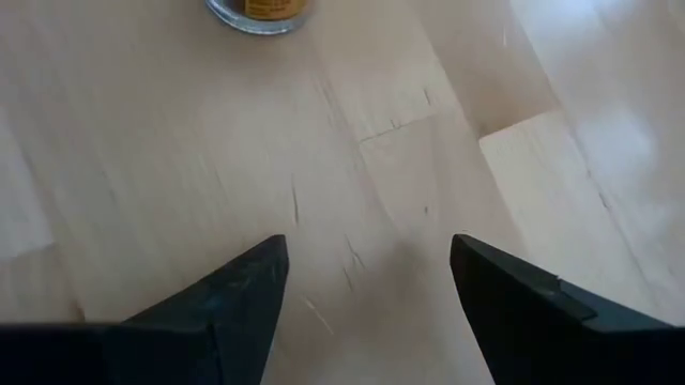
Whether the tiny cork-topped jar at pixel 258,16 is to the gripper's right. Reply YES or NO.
NO
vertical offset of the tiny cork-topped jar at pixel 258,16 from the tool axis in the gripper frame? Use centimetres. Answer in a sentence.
The up/down offset of the tiny cork-topped jar at pixel 258,16 from the tool axis, in the gripper frame, is 7.1 cm up.
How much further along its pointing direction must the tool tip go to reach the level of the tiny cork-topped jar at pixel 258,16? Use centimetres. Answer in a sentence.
The forward offset of the tiny cork-topped jar at pixel 258,16 from the gripper's fingertips along the approach axis is 4.1 cm.
